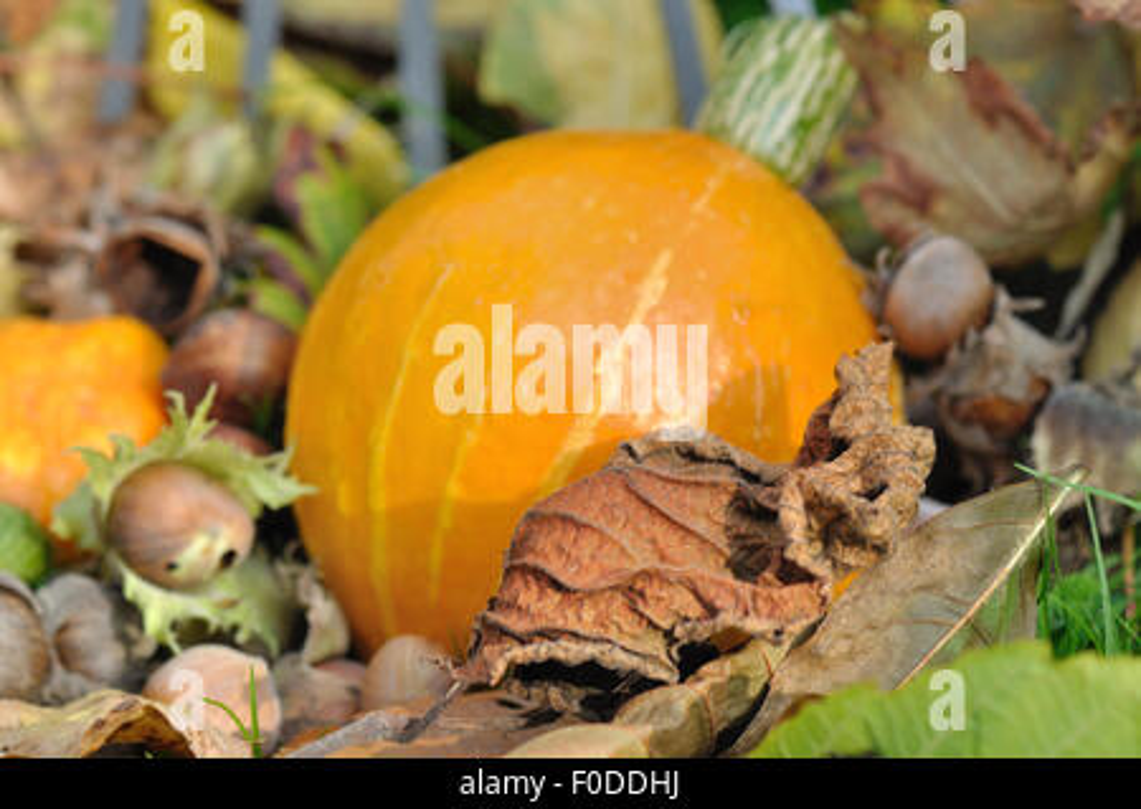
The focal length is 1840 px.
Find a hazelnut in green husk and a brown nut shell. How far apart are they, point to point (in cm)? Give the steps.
Hazelnut in green husk: at (188, 531), depth ≈ 25.3 cm
Brown nut shell: at (219, 688), depth ≈ 24.0 cm
Difference across the image ≈ 2.1 cm
Depth difference = 25.3 − 24.0 = 1.3 cm
Total distance = √(difference across the image² + depth difference²) = √(2.1² + 1.3²) = 2.5 cm
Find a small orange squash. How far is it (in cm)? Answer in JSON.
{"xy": [556, 275], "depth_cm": 25.6}
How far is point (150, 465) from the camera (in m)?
0.260
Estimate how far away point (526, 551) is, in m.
0.216
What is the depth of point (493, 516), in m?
0.252
